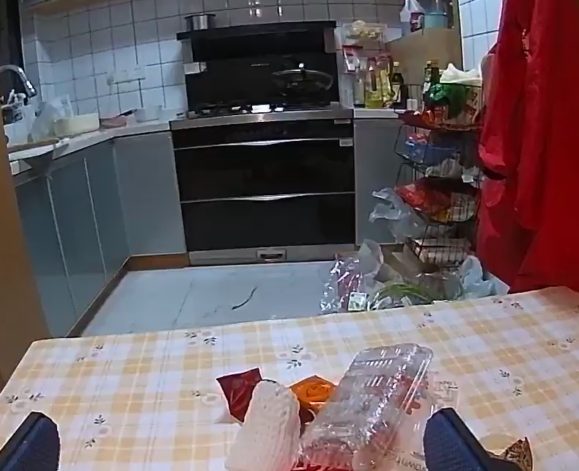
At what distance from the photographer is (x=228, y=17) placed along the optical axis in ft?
8.18

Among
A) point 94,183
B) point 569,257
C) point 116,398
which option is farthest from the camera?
point 94,183

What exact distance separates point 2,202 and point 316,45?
6.481ft

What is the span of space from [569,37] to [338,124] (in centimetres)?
147.4

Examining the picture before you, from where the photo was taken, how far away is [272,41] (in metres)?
2.45

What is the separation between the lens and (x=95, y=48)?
2.51 meters

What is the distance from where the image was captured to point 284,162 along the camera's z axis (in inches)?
88.35

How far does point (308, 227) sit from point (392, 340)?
1623 millimetres

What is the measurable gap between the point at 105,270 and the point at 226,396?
5.279 ft

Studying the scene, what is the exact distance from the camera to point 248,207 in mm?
2323

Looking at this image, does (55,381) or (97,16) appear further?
(97,16)

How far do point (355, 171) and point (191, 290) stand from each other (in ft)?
3.29

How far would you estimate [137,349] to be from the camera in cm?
75.7

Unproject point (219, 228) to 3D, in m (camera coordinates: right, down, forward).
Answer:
(-0.366, -0.038, 2.356)

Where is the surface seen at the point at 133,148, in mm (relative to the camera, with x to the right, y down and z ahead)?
(-780, -456, 2176)

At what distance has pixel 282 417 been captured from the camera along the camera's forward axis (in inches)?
18.97

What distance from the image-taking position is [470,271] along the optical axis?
1661mm

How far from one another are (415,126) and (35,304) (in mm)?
1528

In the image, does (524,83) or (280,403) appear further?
(524,83)

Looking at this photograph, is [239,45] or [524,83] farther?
[239,45]

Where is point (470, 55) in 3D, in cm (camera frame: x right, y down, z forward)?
(77.2, -76.7, 169.4)

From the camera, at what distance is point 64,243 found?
1584 millimetres

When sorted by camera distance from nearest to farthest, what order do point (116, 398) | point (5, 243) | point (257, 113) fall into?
1. point (116, 398)
2. point (5, 243)
3. point (257, 113)
